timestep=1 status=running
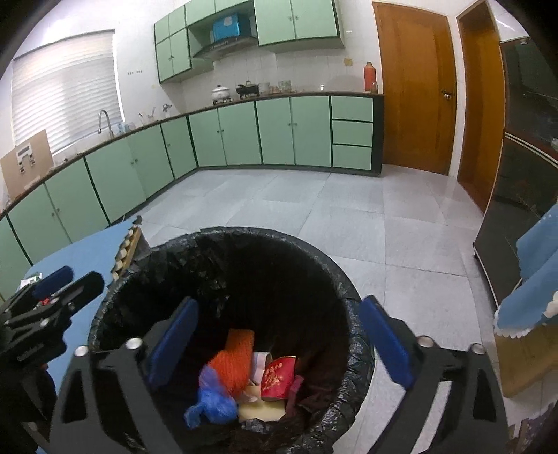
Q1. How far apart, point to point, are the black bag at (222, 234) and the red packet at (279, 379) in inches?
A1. approximately 10.3 in

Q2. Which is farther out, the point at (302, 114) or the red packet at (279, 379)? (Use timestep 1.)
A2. the point at (302, 114)

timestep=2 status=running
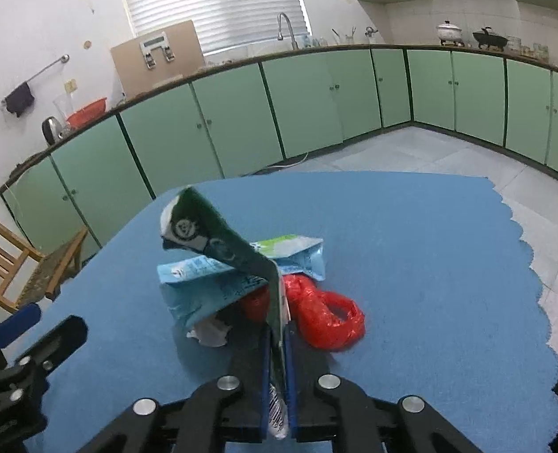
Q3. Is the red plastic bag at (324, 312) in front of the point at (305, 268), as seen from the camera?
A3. yes

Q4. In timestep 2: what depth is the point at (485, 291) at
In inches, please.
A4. approximately 6.4 in

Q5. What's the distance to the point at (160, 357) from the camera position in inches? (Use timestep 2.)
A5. approximately 7.5 in

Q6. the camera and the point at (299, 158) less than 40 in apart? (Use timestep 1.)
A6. no

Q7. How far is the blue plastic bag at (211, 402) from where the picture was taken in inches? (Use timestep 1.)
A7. approximately 9.4 in

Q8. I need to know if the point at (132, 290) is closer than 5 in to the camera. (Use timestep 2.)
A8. no

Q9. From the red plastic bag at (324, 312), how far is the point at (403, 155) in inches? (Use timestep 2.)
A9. approximately 71.4 in

